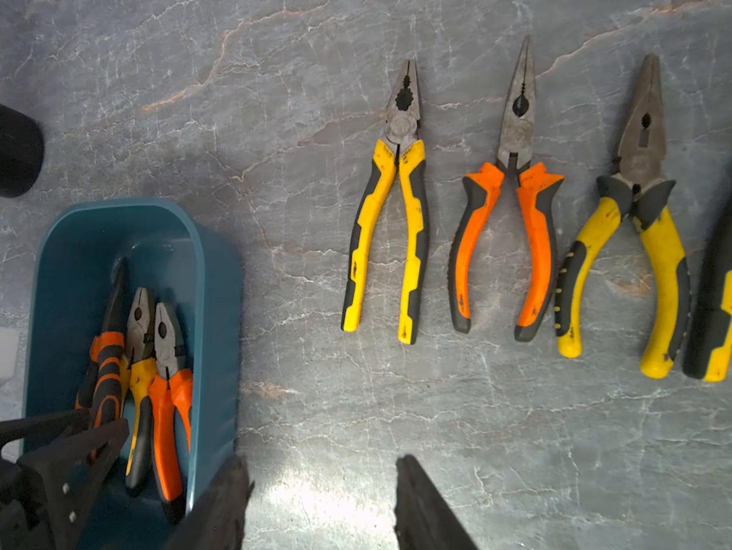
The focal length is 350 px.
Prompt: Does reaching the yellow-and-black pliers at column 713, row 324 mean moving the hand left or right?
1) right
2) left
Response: 1

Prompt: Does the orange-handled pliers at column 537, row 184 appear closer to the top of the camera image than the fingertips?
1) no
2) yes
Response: 2

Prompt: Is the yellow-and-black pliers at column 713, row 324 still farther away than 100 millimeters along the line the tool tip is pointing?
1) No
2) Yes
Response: 1

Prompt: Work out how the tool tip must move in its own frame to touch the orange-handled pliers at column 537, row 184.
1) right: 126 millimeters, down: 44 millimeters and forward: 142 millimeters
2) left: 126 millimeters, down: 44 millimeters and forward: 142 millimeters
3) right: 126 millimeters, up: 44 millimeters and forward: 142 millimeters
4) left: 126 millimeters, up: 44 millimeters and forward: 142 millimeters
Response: 3

